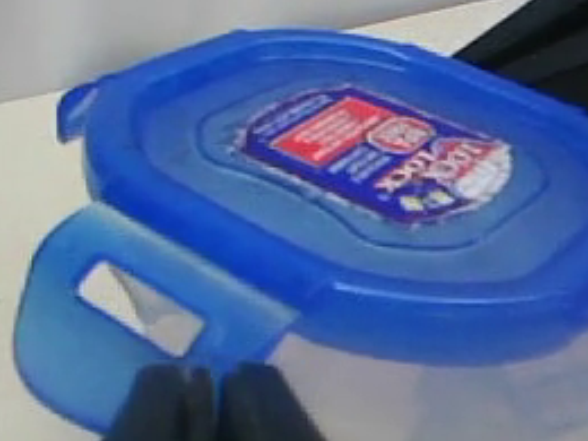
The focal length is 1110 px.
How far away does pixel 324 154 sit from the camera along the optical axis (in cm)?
17.2

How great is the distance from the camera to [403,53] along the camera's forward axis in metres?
0.203

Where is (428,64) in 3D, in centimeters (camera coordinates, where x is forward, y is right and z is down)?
(20.1, 2.4, -2.8)

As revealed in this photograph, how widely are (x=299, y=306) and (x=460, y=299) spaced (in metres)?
0.021

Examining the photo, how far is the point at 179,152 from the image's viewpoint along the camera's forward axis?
0.169m

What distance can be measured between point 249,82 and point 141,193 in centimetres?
4.6

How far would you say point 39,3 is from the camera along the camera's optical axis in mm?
576

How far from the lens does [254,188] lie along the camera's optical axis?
0.529 ft

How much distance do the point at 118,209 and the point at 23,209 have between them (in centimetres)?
34.7

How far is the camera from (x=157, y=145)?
6.69 inches

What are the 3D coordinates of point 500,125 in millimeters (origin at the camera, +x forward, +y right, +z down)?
(190, 35, -16)

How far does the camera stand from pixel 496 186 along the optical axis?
0.171 meters

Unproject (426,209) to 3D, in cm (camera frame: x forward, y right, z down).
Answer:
(16.2, 1.9, -0.2)

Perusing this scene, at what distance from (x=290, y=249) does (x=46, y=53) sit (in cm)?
47.7

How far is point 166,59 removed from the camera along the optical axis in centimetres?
19.3

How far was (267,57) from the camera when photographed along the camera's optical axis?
0.202m
